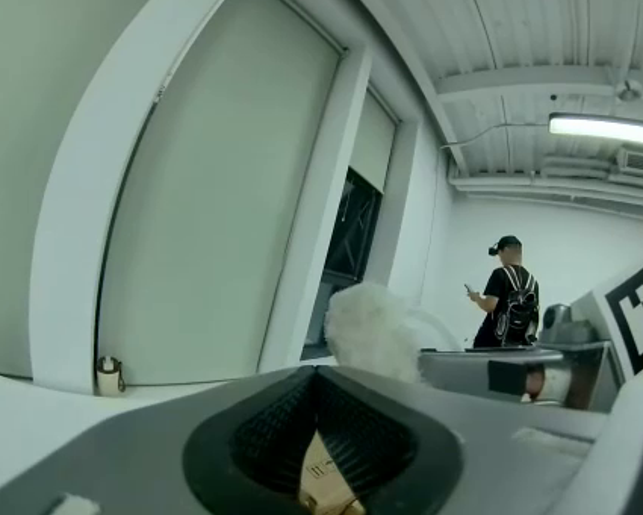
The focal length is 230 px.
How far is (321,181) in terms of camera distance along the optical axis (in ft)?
3.863

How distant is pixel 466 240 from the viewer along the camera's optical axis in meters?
2.741

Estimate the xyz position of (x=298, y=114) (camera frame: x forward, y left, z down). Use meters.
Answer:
(1.152, 0.127, -0.801)

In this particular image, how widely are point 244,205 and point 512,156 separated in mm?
3238

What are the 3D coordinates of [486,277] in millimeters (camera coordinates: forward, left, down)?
(2514, -2086, 256)

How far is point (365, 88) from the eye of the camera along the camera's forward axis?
1.234 metres

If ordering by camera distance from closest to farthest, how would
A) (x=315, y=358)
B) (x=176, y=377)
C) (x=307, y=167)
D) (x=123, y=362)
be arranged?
(x=123, y=362), (x=176, y=377), (x=307, y=167), (x=315, y=358)

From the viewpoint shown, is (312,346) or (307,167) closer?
(307,167)

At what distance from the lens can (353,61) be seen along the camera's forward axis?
4.048 ft

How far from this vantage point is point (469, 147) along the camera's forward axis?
2.428 m

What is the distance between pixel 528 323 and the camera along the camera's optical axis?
130.5cm

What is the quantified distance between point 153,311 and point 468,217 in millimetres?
3424

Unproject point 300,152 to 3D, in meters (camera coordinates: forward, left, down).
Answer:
(1.197, 0.118, -0.584)

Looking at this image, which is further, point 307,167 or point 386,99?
point 386,99

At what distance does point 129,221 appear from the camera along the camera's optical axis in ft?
2.306

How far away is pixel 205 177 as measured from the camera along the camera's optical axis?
880mm

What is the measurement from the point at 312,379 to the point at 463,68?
2469 mm

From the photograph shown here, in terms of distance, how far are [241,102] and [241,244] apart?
68.0 centimetres

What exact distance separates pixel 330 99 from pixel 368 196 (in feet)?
2.938

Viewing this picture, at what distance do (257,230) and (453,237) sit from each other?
2740mm

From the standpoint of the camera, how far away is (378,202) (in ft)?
6.371

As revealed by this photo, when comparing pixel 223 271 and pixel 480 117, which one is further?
pixel 480 117

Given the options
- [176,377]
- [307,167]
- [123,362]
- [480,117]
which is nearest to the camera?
[123,362]
